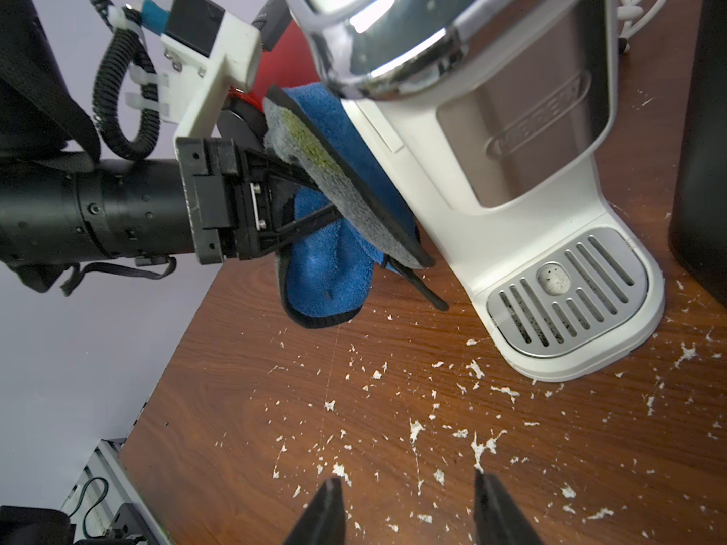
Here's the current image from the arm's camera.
[request] How far away from the viewer does the white coffee machine at pixel x=477, y=89 sit?
1. 17.6cm
2. 12.0cm
[reply] 2
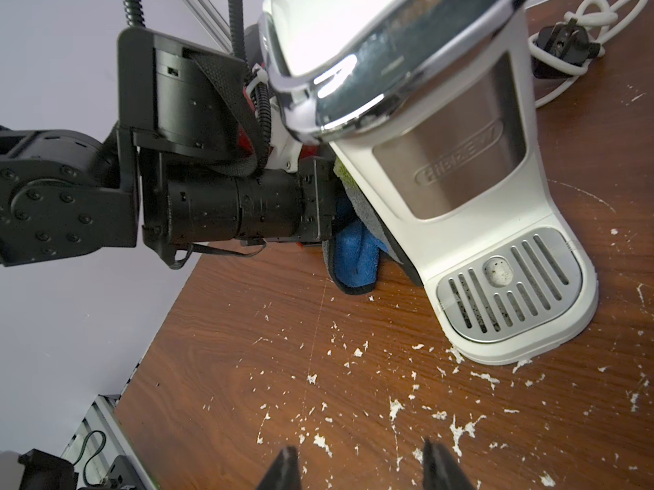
[request] How far away from the viewer does the drip tray at pixel x=514, y=289 sit?
1. 24.2cm
2. 50.4cm
[reply] 1
